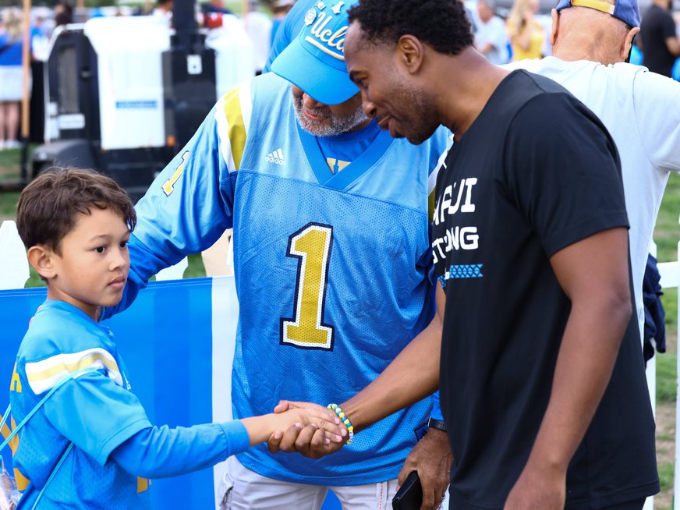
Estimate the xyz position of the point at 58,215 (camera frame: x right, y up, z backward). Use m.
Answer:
(-0.65, 0.09, -2.47)

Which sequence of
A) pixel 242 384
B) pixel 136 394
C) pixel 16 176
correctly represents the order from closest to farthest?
pixel 242 384 → pixel 136 394 → pixel 16 176

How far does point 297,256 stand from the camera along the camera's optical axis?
2.80 meters

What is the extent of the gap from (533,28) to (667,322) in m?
8.35

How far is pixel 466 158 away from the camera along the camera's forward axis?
210cm

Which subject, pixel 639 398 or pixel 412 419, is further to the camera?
pixel 412 419

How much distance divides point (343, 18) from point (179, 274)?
4.74 ft

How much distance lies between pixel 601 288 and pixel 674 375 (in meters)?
4.85

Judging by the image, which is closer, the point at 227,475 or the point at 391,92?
the point at 391,92

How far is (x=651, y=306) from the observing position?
12.0ft

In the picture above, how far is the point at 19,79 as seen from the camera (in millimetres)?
15555

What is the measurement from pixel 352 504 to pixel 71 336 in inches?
37.6

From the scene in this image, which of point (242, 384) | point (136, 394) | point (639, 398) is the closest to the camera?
point (639, 398)

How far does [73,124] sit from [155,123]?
4.26 ft

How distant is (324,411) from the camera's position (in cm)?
267

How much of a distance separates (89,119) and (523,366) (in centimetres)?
832

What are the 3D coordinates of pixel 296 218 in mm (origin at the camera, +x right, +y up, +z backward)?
(-112, 94, -2798)

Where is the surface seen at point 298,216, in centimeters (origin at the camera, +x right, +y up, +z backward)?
(-11, 10, -280)

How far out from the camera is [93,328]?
8.11ft

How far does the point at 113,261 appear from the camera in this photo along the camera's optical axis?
250 centimetres

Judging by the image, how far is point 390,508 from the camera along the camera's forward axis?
9.46 feet

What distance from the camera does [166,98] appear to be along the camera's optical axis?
30.2 ft

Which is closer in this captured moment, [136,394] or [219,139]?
[219,139]
